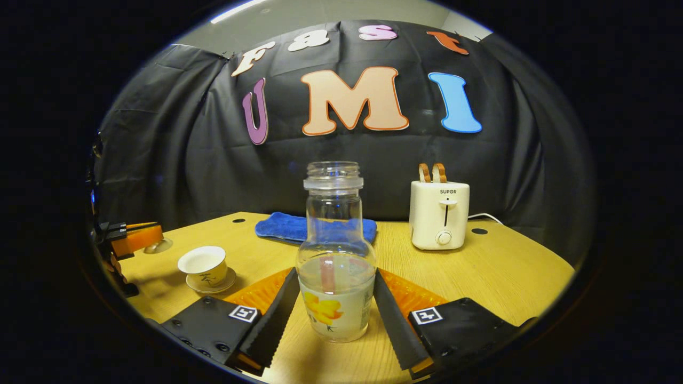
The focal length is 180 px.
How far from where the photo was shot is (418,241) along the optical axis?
335mm

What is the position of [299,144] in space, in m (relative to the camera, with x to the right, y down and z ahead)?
(-0.165, -0.222, 0.602)

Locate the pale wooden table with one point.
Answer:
(507, 271)

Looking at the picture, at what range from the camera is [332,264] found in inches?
3.91

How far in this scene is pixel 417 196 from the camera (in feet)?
1.128

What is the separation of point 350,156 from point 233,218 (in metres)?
0.594

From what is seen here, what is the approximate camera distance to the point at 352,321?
0.328 ft

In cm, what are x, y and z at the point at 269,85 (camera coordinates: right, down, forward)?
(-34.4, -59.5, 58.3)

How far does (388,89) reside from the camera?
0.464m

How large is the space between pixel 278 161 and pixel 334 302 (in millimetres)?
650

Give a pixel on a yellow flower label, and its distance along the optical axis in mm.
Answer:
(324, 309), 96 mm

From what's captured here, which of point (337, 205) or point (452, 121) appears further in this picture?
point (452, 121)

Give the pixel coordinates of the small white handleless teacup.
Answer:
[203,264]

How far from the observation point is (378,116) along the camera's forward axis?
1.636ft

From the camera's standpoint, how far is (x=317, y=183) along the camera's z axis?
0.327 ft

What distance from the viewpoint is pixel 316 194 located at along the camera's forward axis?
101 millimetres

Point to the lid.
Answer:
(159, 246)

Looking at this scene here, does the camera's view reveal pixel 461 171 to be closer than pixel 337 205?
No

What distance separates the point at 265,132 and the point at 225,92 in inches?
24.70

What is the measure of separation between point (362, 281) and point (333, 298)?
24mm

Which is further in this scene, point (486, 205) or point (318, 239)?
point (486, 205)
